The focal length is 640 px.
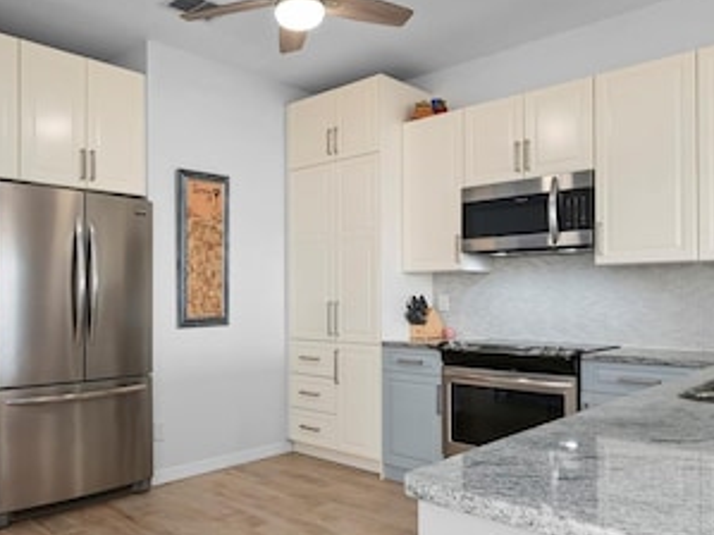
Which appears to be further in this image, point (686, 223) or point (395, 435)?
point (395, 435)

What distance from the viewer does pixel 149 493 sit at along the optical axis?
3.57 metres

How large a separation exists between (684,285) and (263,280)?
253 centimetres

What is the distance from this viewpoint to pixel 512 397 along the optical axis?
356 centimetres

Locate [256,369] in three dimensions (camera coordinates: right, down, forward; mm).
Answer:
(-722, 715, 4401)

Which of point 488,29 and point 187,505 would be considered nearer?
point 187,505

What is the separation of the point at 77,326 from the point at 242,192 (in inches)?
60.6

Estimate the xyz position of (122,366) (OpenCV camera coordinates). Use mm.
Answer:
(-1348, 568, 3503)

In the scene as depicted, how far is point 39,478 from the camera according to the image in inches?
122

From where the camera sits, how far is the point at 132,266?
11.8ft

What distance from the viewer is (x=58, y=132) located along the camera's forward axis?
3.36 meters

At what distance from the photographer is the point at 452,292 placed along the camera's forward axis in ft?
14.9

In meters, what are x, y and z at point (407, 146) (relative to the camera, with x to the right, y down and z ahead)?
(0.30, -0.79, 4.37)

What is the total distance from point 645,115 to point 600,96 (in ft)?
0.85

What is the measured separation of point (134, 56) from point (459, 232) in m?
2.31

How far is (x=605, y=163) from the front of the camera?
3586 millimetres

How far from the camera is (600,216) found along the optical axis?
3.58 m

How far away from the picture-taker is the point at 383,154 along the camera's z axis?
426cm

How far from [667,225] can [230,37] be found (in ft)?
8.60

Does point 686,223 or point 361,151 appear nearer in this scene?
point 686,223

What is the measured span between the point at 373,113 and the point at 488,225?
41.4 inches

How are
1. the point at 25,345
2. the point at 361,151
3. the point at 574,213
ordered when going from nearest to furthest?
the point at 25,345
the point at 574,213
the point at 361,151

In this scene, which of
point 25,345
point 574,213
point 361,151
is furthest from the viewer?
point 361,151
